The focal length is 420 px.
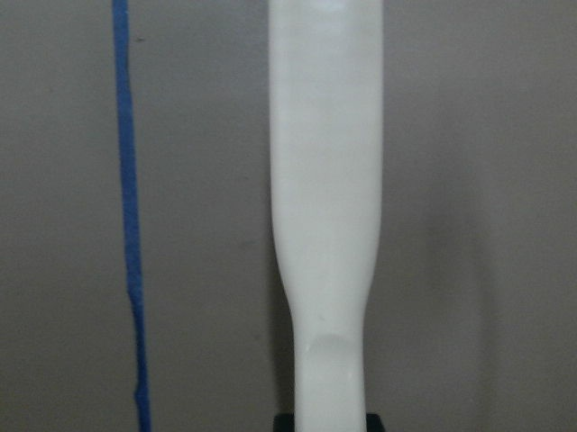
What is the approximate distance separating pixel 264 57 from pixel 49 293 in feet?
0.663

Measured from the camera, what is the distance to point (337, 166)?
129 mm

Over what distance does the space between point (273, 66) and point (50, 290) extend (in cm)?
21.7

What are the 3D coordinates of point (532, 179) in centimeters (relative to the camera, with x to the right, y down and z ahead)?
(15.1, -2.2, 26.0)

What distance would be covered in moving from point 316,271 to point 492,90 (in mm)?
201

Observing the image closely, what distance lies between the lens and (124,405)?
261mm

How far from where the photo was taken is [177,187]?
0.861 feet

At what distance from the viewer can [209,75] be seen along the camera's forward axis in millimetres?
263

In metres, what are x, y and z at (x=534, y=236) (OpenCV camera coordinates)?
(0.152, 0.013, 0.259)

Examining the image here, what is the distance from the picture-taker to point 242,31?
0.862ft

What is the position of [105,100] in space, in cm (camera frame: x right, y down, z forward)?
(-11.7, -7.2, 26.3)

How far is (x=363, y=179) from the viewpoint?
0.131 meters

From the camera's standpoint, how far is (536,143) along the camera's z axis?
0.260 m

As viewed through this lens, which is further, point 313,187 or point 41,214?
point 41,214

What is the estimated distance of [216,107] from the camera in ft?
0.861

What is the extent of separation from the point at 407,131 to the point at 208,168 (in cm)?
12.7

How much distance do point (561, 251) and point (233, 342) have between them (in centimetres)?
21.2

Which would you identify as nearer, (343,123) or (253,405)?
(343,123)

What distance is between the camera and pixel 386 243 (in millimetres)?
260

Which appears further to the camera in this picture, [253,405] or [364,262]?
[253,405]
